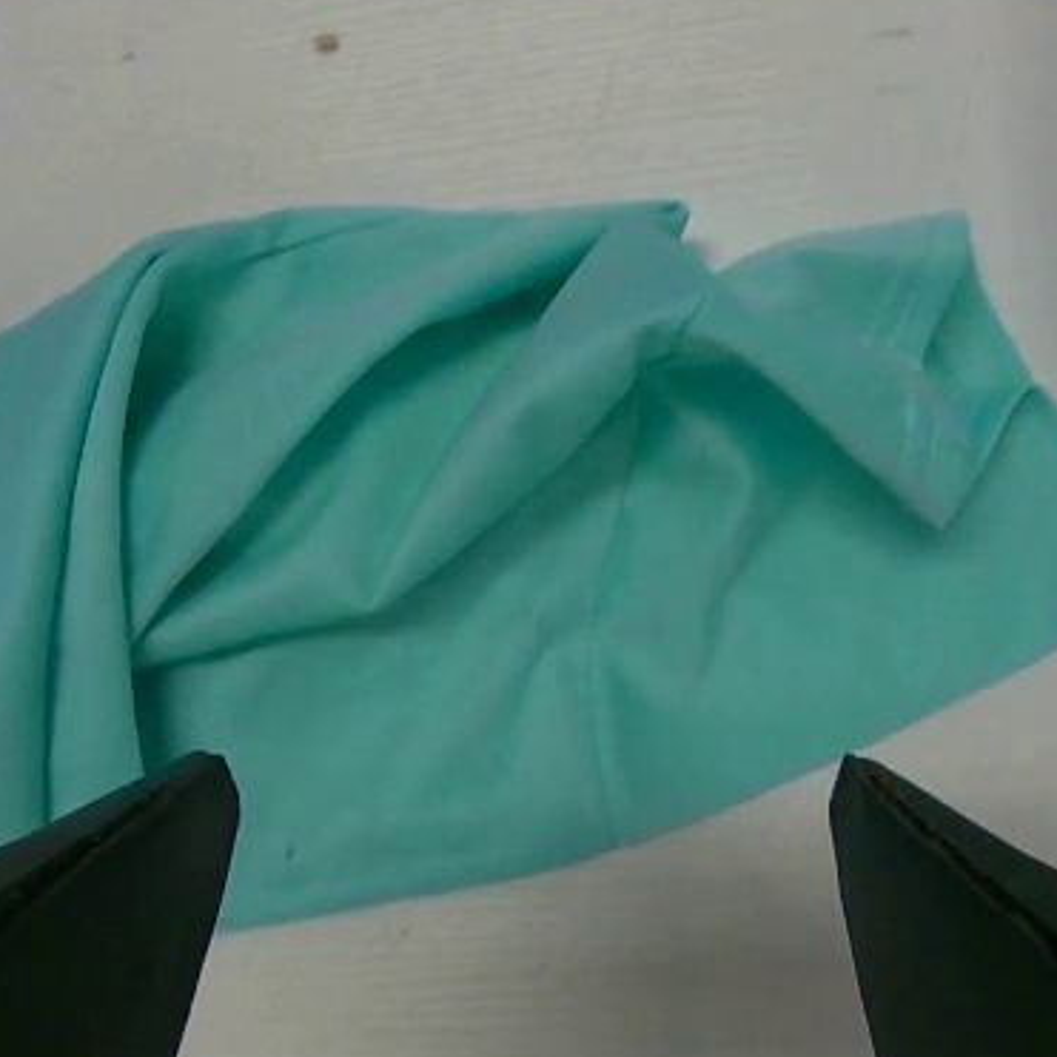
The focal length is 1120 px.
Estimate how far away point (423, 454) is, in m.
0.267
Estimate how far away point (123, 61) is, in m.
0.296
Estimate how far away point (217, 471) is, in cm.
25.9
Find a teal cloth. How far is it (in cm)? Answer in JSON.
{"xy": [525, 531], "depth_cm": 27.8}
